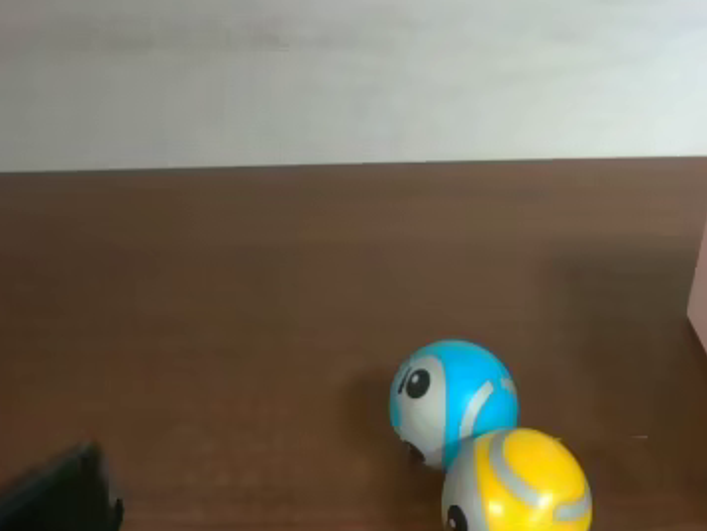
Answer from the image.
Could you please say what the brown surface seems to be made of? It seems to be made of wood or a wood-look material.
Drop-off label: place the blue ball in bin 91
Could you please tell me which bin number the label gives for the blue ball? The label gives bin 91 for the blue ball.
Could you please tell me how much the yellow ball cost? I'm sorry, but the photo can't show what the yellow ball cost.
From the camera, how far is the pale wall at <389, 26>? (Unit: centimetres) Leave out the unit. 56.1
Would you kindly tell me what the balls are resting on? The brown surface
